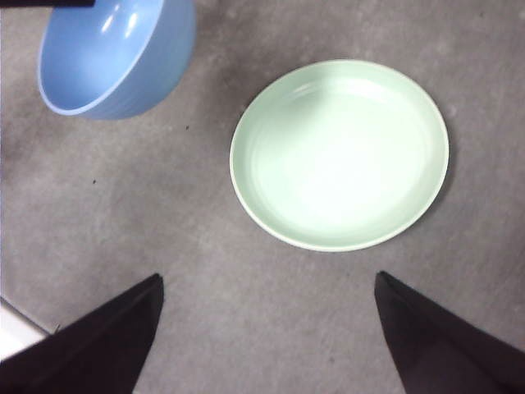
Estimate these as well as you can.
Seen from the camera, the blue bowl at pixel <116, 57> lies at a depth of 0.323 m.
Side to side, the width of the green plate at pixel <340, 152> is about 0.197 m.
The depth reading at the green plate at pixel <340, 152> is 0.363 m.
